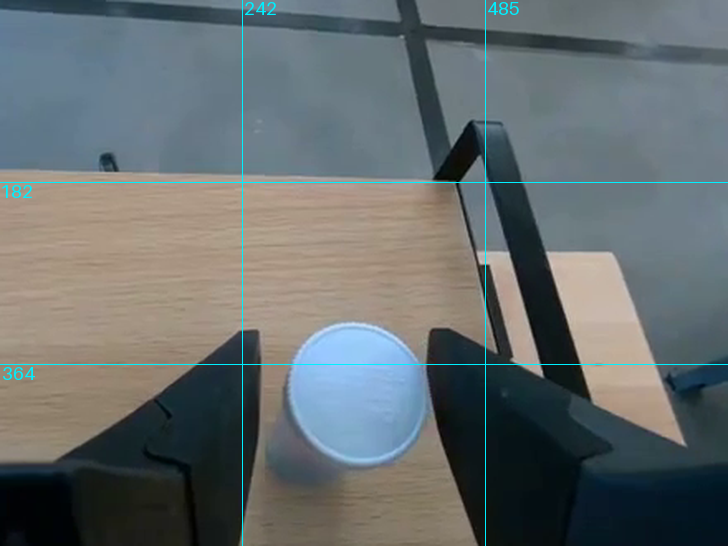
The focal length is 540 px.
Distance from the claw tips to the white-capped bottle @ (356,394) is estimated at 0.7 inches.
